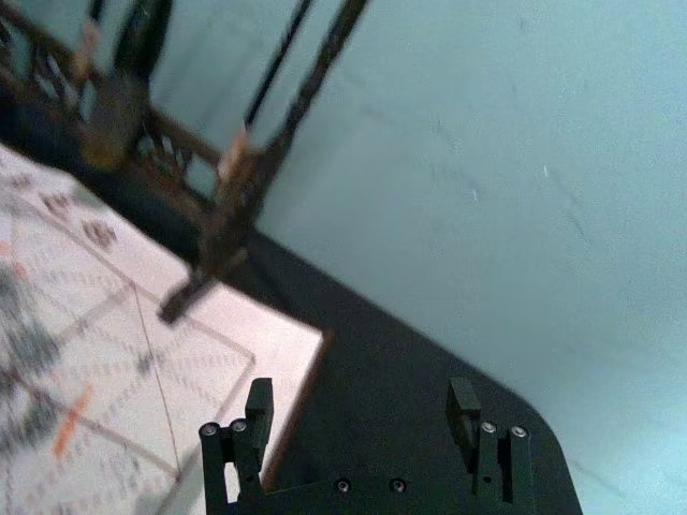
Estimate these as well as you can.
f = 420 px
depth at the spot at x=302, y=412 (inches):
11.3
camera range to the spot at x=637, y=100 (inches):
13.2
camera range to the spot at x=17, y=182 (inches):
12.0
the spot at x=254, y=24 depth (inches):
14.5
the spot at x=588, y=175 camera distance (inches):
14.4
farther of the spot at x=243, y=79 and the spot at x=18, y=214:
spot at x=243, y=79
